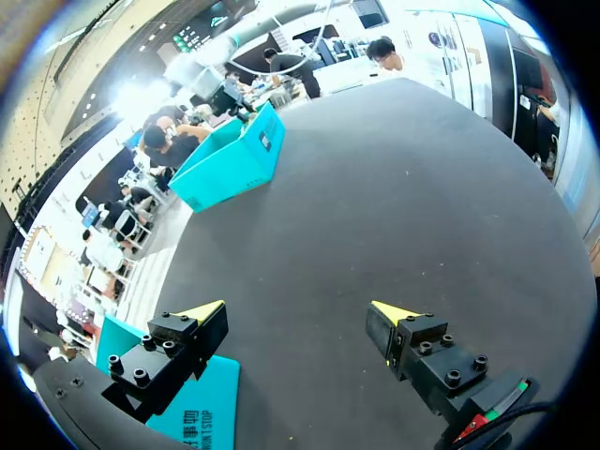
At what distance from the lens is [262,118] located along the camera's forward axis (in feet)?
1.751

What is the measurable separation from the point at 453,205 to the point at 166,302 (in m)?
0.626

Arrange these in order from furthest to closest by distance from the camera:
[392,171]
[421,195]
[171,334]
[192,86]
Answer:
[192,86] > [392,171] > [421,195] > [171,334]

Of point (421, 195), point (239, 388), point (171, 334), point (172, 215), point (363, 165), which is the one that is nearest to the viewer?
point (171, 334)

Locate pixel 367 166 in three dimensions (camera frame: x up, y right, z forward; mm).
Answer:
(129, 141, 372)

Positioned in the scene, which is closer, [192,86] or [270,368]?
[270,368]

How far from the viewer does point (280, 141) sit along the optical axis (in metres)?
0.624

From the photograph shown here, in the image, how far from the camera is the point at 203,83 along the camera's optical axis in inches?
16.83

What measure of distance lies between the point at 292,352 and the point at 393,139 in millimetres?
470

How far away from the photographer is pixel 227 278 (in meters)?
0.348

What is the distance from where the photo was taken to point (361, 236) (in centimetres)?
28.2

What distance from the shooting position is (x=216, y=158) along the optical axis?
1.429ft

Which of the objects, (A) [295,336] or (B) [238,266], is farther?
(B) [238,266]

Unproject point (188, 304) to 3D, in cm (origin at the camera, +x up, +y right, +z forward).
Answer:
(-15.7, -23.1, 35.2)

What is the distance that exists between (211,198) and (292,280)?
0.391 meters

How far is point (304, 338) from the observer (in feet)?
0.736

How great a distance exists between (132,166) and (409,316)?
6632mm

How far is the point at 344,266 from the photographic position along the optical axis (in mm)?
265

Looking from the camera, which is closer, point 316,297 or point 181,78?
point 316,297

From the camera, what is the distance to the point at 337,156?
0.440m

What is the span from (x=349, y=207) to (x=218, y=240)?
0.982 ft

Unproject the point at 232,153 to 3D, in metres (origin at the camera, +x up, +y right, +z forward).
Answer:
(0.180, -0.154, 0.426)

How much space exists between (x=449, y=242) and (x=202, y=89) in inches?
27.76
